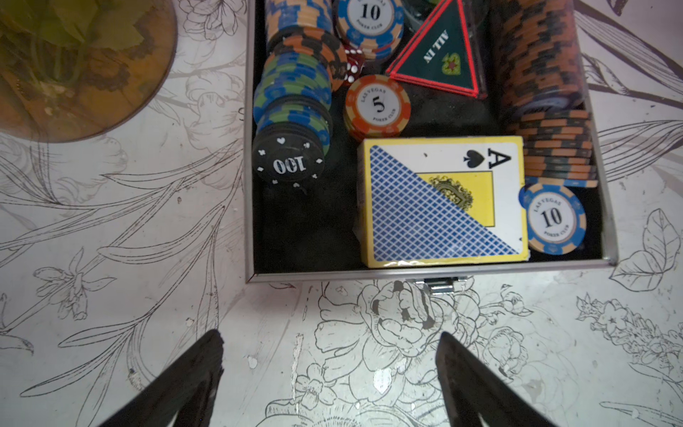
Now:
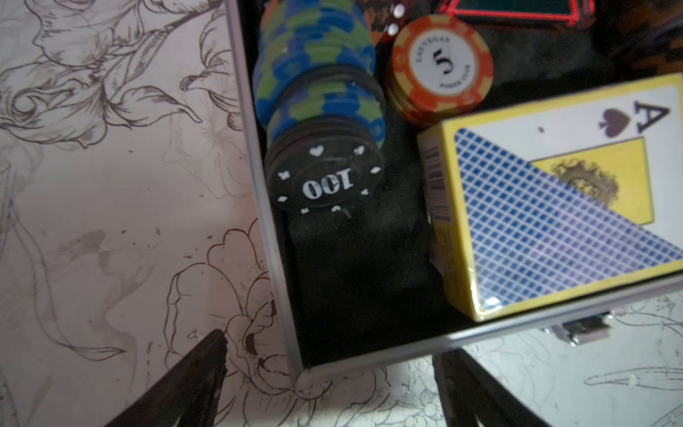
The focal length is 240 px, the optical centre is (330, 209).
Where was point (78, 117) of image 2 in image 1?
hidden
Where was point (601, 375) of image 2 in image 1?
[614, 403]
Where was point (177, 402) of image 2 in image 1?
on the gripper
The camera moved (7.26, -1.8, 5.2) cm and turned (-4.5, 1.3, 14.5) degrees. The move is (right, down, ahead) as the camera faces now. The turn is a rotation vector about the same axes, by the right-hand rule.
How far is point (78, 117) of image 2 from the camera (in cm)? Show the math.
In image 1: hidden, so can't triangulate
Depth ≈ 10.9 cm
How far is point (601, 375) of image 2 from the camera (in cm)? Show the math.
In image 1: (614, 403)
Lens distortion: small, but non-square pixels can throw off triangulation
Depth ≈ 11.2 cm
